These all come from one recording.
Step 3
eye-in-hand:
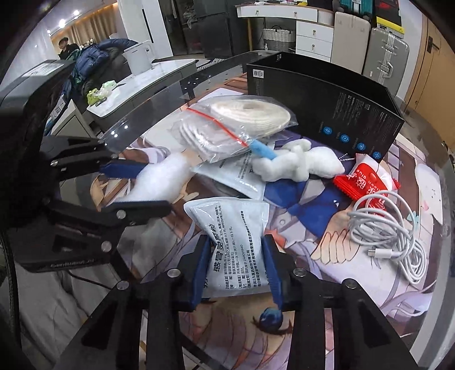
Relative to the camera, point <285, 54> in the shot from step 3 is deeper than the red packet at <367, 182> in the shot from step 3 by 7 cm.
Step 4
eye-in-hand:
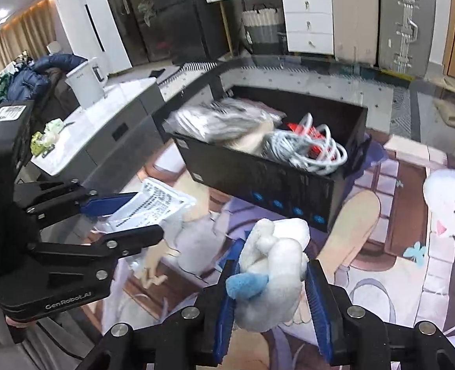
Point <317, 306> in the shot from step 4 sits 8 cm from the camera.
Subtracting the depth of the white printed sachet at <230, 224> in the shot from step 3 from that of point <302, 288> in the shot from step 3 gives -5 cm.
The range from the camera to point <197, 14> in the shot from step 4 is 161 cm.
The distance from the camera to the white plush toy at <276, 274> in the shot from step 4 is 10 cm.
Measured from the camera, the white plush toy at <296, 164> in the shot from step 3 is 12 cm away.
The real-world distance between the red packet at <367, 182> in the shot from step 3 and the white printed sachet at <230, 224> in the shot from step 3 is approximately 12 cm.
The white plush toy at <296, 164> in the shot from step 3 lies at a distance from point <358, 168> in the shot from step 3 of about 6 cm.
